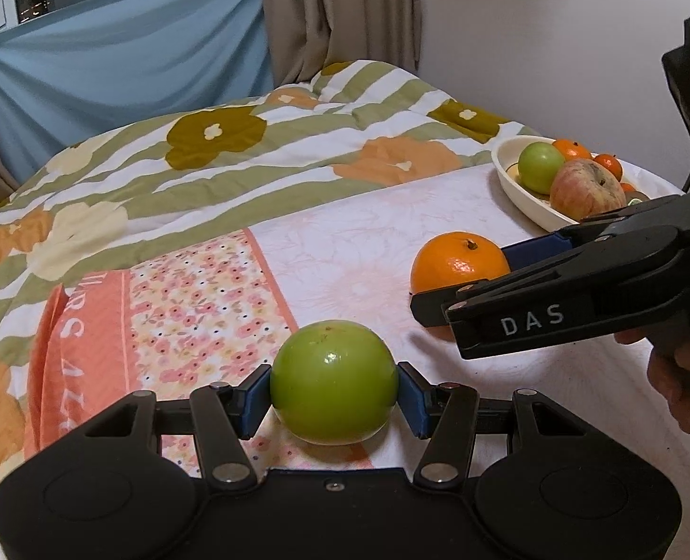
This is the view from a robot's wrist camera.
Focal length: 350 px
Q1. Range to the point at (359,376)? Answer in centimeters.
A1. Roughly 12.0cm.

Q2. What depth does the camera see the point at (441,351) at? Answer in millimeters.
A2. 198mm.

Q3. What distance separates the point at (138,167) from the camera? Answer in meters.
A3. It's 0.724m away.

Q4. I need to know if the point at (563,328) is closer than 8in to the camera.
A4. yes

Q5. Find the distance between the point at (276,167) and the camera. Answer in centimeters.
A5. It's about 70.0cm away.

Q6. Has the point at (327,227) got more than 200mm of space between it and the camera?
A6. yes

